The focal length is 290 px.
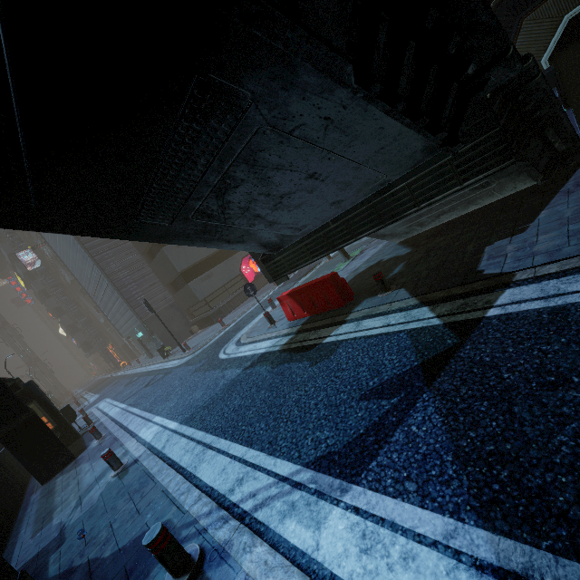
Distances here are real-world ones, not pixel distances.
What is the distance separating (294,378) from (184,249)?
697 inches

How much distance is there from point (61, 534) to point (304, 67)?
29.6ft

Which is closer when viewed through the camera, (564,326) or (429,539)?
(429,539)

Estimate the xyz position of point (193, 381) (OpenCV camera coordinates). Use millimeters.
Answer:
(-3505, 3307, 10531)

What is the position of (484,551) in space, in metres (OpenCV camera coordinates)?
(1.31, 1.76, 1.95)

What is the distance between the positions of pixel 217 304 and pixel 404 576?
20768 mm

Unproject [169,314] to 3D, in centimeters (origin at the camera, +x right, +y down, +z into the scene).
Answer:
(-962, 192, 2323)

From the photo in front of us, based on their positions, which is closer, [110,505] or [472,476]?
[472,476]

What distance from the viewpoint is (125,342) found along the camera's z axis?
37188mm

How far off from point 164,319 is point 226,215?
806 inches

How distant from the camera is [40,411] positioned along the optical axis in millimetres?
12859

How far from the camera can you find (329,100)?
2.82 m

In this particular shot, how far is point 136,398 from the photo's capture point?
14.1 meters

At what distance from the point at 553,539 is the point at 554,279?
134 inches

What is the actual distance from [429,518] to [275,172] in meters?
3.92

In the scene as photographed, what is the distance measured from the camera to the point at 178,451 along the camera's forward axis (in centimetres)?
611

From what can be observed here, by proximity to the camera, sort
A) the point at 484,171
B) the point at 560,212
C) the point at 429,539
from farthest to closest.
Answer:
the point at 560,212
the point at 484,171
the point at 429,539

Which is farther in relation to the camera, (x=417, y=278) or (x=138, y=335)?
(x=138, y=335)

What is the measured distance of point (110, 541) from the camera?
15.2 ft

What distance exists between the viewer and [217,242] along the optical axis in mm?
5820

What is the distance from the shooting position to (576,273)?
151 inches

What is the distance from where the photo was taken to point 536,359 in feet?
9.87

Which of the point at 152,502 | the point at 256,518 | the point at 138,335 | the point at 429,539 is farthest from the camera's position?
the point at 138,335
